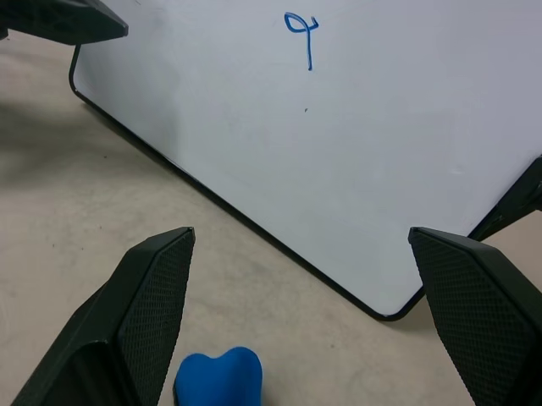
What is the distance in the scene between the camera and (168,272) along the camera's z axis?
81mm

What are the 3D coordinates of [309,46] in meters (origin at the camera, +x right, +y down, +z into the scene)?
(0.024, -0.088, 0.186)

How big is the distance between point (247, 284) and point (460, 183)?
0.423 ft

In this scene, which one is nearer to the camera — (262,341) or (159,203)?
(262,341)

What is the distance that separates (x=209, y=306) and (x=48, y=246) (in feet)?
0.298

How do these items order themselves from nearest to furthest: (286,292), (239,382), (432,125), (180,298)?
(180,298) → (239,382) → (432,125) → (286,292)

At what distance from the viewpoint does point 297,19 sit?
0.185m

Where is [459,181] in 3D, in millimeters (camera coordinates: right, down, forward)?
(100, -11, 172)

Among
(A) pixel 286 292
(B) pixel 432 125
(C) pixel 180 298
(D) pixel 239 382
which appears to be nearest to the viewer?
(C) pixel 180 298

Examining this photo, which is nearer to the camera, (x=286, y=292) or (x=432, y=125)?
(x=432, y=125)

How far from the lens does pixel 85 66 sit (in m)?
0.267

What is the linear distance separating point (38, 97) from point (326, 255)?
0.859 feet

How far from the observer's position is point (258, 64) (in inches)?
7.91

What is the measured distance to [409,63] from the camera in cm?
16.7

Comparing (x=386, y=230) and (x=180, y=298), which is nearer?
(x=180, y=298)

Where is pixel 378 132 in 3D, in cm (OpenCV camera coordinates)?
(6.1, -3.8, 18.2)

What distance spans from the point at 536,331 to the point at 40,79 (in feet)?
1.205

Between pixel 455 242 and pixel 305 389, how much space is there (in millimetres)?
119

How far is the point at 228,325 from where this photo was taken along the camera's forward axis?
0.175 meters

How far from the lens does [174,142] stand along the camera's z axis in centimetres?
24.6

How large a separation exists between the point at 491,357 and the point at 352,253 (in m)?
0.140

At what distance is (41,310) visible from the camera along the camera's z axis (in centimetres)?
15.0

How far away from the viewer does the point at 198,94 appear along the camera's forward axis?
0.225m
